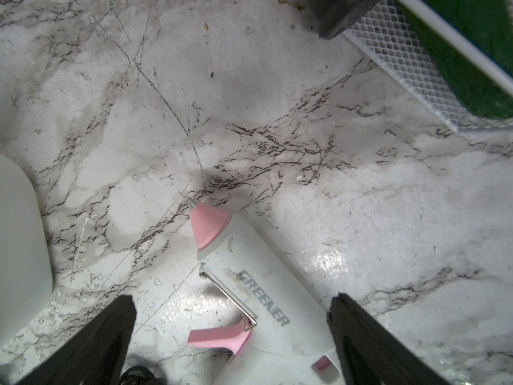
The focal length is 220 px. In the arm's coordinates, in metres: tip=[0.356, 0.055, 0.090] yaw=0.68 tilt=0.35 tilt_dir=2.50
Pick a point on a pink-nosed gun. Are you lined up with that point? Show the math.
Pink-nosed gun: at (252, 260)
Spot straight below the gripper: (239, 265)
Offset right in the image: about 0.008 m
Offset up in the image: about 0.002 m
Image right, in the arm's axes = (cos(yaw), sin(yaw)) = (cos(0.68), sin(0.68)) = (0.778, 0.629)
Image up, in the arm's axes = (-sin(yaw), cos(yaw)) = (-0.629, 0.778)
Move = offset right * image right + offset up * image up = 0.008 * (0.778, 0.629) + 0.002 * (-0.629, 0.778) = (0.005, 0.007) m
Goal = tip + move = (0.356, 0.055) + (0.005, 0.007) = (0.361, 0.062) m
Distance to move = sqrt(0.005^2 + 0.007^2) = 0.009 m
Lined up (within 0.02 m)? 0.009 < 0.02, so yes
